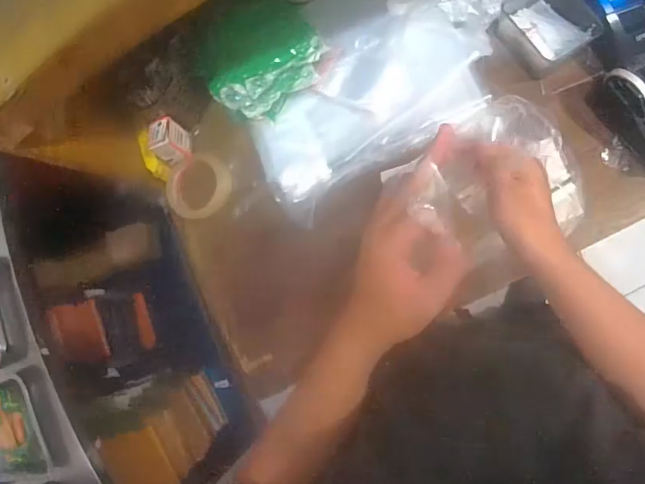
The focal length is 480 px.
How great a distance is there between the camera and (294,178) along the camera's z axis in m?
0.678

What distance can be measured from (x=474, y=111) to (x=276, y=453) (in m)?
0.501

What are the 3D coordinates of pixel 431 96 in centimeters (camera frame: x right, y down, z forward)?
(14.7, -20.8, 64.0)

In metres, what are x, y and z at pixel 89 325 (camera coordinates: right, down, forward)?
(-0.762, 0.245, 1.369)

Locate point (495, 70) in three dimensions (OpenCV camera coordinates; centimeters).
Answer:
(24.6, -26.1, 64.1)

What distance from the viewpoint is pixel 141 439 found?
1.085m

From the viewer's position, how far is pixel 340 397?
374 mm

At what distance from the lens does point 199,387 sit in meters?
1.424

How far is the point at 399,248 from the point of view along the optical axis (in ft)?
1.099

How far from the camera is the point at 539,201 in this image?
390 millimetres

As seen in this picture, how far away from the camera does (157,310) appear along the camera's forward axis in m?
1.607

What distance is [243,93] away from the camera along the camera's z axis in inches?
24.00

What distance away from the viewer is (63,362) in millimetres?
1287
